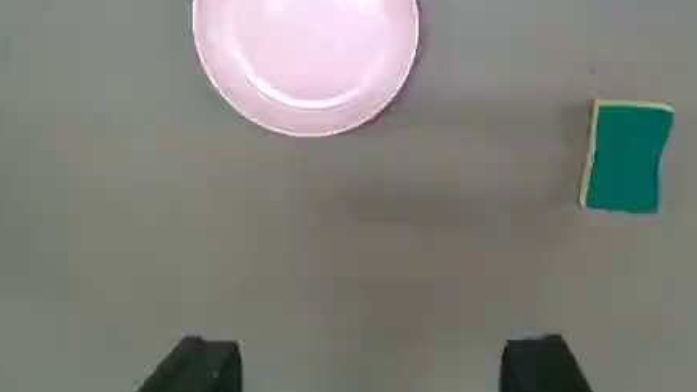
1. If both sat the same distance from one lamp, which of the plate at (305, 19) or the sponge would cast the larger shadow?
the plate
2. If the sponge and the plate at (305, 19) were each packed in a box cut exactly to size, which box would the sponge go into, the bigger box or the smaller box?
the smaller box
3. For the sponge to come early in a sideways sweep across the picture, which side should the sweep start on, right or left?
right
